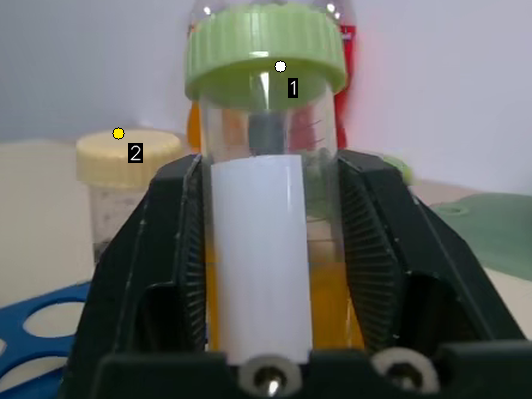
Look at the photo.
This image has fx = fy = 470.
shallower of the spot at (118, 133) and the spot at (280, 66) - the spot at (280, 66)
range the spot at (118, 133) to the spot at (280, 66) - 92 mm
